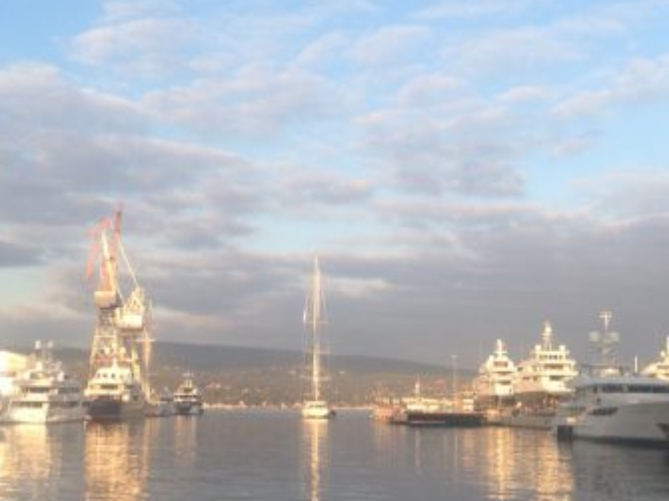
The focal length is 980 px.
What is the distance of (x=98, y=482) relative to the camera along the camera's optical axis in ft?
161

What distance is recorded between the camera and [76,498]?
4127 centimetres

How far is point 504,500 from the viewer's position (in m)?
44.0

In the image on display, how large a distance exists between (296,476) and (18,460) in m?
21.8

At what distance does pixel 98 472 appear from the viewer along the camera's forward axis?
55738 mm

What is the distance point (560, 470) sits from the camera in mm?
64185

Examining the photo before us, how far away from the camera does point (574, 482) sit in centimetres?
5441

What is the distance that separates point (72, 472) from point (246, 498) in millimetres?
17626

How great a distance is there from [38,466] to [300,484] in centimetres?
1950

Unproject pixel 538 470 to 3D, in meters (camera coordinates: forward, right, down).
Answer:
(63.84, 13.15, 14.25)

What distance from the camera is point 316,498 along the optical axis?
4315 cm

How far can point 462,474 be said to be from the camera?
59571 mm

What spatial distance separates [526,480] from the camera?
55.6 m

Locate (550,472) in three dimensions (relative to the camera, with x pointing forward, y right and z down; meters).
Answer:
(62.09, 13.53, 13.98)

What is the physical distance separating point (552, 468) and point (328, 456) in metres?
19.4

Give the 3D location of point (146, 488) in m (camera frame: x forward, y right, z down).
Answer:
(46.08, -9.00, 11.40)
